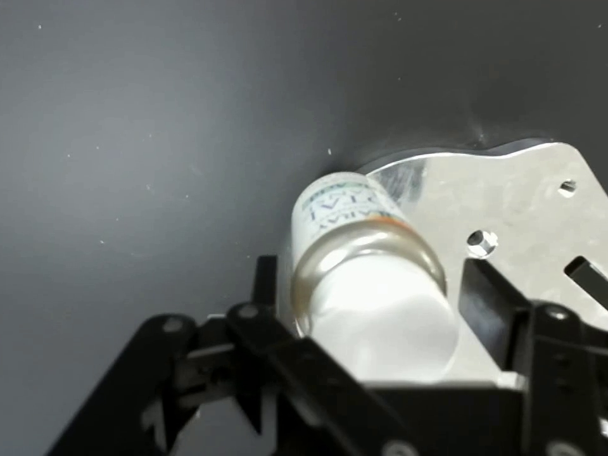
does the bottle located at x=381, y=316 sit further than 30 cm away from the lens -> No.
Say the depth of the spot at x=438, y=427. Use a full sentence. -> The estimated depth of the spot at x=438, y=427 from the camera is 8.5 cm.
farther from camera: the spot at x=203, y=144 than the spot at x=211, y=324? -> Yes.
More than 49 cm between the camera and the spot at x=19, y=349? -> No.
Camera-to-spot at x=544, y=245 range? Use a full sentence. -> The z-distance from the camera to the spot at x=544, y=245 is 23.0 cm.
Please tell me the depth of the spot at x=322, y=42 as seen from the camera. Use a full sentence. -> The spot at x=322, y=42 sits 21.8 cm from the camera.
